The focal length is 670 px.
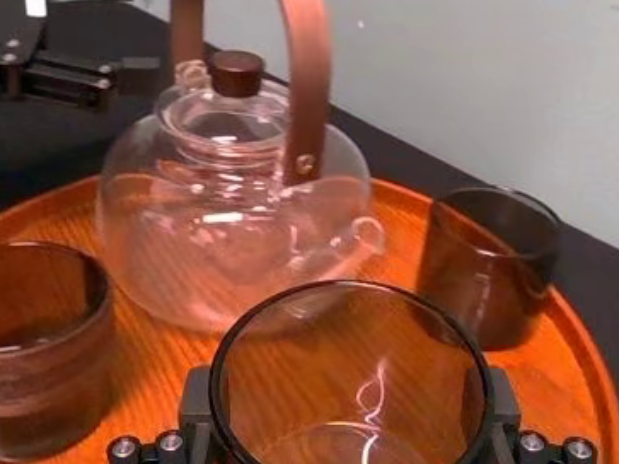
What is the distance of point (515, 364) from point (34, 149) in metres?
0.365

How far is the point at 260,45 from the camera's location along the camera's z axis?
2.217ft

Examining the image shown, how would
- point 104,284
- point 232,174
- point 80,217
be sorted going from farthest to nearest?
1. point 80,217
2. point 232,174
3. point 104,284

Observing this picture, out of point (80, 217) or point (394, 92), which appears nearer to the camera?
point (80, 217)

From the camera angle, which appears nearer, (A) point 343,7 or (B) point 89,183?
(B) point 89,183

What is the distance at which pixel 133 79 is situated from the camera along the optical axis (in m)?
0.336

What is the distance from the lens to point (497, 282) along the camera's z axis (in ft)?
1.056

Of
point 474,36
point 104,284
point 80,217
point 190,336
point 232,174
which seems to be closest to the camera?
point 104,284

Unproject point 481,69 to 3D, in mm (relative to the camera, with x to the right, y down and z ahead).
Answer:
(127, -120, 485)

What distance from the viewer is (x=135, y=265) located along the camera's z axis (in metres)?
0.321

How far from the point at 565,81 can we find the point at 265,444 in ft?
1.129

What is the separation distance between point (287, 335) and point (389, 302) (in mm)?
30

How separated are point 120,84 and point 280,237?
4.59 inches

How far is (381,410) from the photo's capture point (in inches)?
8.07

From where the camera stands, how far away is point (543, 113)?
45.9cm

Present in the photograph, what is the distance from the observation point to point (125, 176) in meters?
0.326

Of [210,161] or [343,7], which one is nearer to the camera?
[210,161]

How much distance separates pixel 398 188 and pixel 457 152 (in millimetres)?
110

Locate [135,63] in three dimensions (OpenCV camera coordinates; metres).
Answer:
(-0.087, -0.085, 0.334)

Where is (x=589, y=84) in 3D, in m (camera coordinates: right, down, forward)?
(0.182, -0.096, 0.427)

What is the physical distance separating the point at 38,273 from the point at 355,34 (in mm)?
369

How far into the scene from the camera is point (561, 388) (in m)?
0.321

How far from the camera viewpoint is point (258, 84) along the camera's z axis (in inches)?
12.56
